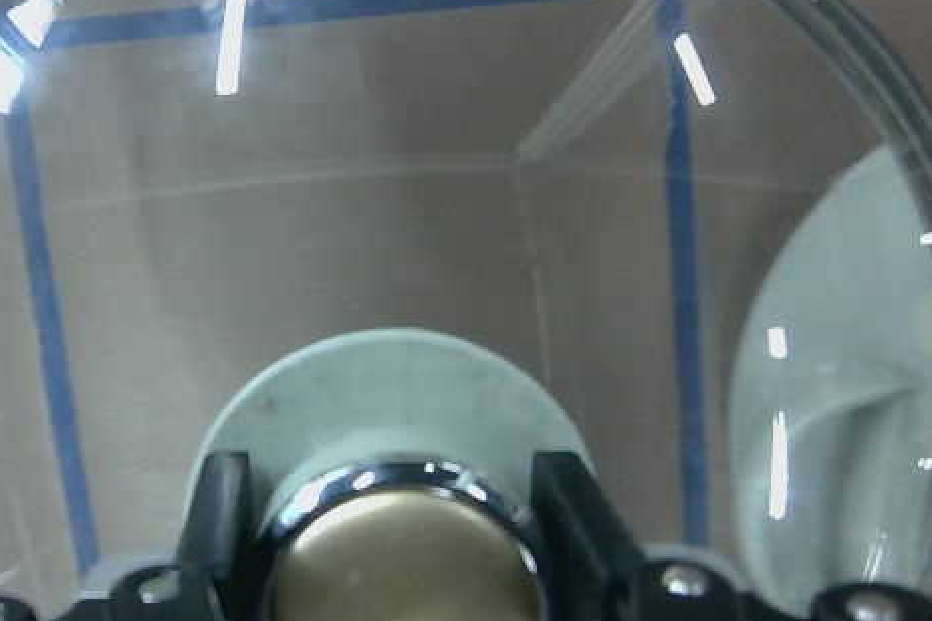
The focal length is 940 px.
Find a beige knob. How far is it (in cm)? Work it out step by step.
Position in the image: (406, 593)
Edge pixels: (273, 616), (539, 616)
Size in the image = 539 - 273 = 266 px
True size ≈ 3.5 cm
Depth = focal length × true size / size in the image = 940 × 3.5 / 266 = 12.4 cm
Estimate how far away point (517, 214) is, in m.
0.35
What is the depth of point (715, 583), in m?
0.11
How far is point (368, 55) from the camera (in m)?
0.34
